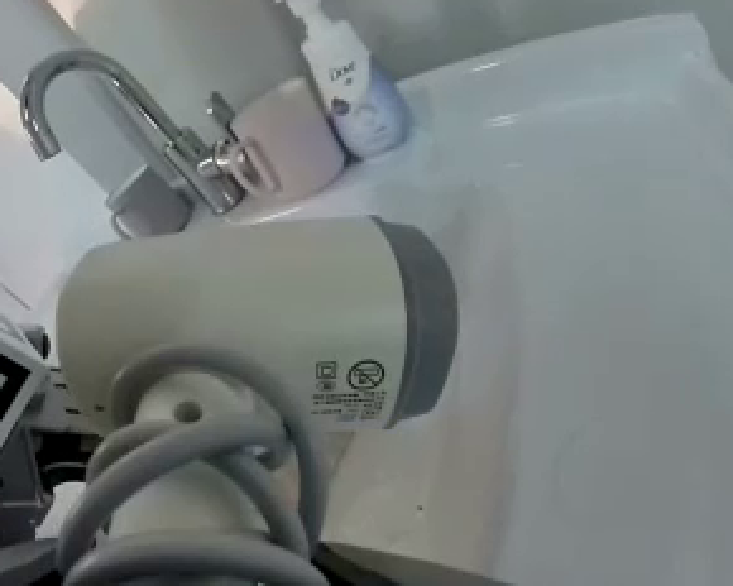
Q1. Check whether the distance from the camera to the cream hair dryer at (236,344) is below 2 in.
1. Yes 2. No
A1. 2

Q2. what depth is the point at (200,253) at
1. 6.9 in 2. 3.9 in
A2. 2

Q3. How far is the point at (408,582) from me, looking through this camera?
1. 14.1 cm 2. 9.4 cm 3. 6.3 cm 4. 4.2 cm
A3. 3

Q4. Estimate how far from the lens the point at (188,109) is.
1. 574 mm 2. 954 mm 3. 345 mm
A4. 1

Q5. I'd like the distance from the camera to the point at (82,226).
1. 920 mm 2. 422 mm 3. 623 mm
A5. 3

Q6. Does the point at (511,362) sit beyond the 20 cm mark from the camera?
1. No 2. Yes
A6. 2

